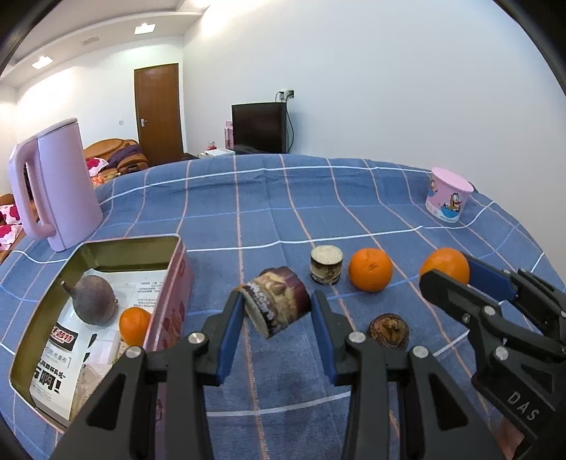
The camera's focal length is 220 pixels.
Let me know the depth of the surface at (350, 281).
21.0 centimetres

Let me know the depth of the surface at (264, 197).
35.3 centimetres

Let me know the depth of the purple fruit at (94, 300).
13.3 centimetres

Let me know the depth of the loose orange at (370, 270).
18.3 centimetres

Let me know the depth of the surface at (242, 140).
185.7 centimetres

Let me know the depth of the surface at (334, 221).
30.8 centimetres

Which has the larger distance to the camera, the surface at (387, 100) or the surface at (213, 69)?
the surface at (213, 69)

